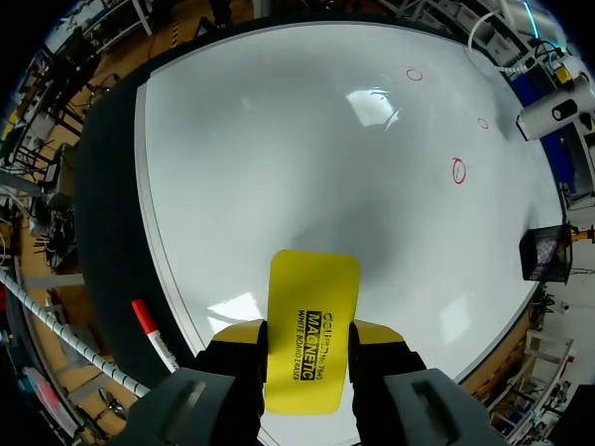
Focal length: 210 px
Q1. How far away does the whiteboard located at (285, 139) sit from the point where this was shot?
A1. 0.187 m

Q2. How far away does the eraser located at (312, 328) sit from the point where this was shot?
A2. 0.097 m

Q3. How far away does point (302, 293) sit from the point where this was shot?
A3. 0.100 m

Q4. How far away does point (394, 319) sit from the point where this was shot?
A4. 0.168 m

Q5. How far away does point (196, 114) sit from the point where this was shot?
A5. 0.189 m

